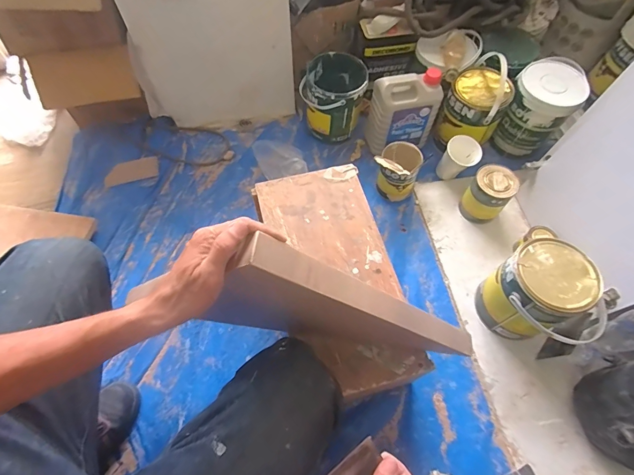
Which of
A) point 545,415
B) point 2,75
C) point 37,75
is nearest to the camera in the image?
point 545,415

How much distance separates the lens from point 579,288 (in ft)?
2.24

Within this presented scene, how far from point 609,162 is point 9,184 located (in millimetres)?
1559

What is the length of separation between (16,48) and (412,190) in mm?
1100

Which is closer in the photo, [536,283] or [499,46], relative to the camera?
[536,283]

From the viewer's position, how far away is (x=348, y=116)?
1033 millimetres

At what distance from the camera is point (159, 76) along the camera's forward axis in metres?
0.95

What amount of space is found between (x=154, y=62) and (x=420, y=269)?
34.35 inches

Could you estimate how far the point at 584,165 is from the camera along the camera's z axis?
2.802 ft

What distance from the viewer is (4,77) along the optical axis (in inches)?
47.74

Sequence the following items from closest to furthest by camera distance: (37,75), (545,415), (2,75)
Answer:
(545,415) < (37,75) < (2,75)

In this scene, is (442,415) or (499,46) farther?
(499,46)

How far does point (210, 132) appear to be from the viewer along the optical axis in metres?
1.15

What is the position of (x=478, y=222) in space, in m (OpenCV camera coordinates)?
(0.436, -0.041, 0.974)

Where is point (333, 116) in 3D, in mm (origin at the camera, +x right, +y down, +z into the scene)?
(47, -343, 1022)

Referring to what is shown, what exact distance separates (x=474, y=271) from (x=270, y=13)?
31.99 inches

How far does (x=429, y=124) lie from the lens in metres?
1.04

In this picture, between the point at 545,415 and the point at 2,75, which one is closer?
the point at 545,415

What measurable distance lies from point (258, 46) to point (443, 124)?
22.10 inches

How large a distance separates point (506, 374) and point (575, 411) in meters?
0.14

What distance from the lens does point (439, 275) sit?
0.92 m

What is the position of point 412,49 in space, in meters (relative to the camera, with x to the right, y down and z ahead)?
(0.284, -0.555, 1.063)

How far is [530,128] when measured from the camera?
1006 millimetres
